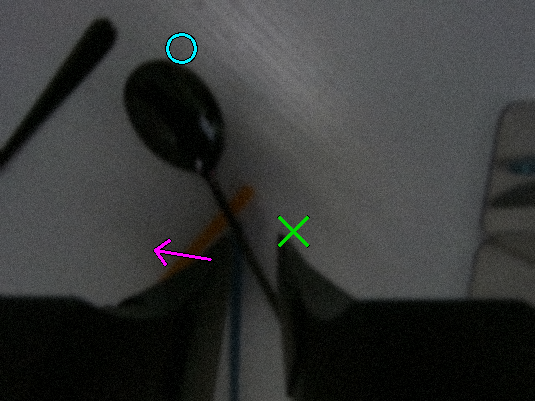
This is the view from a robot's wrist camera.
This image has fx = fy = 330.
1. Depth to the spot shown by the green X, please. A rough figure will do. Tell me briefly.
Its depth is about 182 mm.
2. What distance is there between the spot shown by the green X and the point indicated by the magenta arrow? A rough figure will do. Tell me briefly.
Roughly 77 mm.
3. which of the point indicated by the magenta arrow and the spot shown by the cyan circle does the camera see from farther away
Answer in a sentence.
The point indicated by the magenta arrow, it's more distant.
